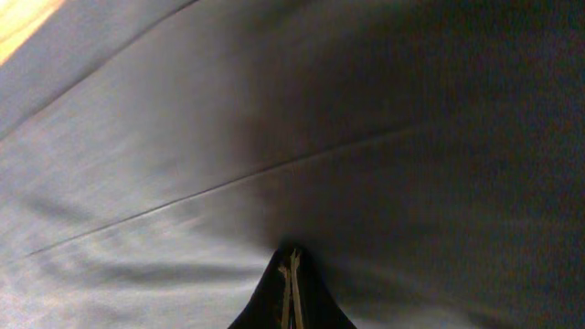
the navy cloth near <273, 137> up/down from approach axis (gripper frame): 4.2 centimetres up
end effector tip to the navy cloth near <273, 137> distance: 4.3 centimetres
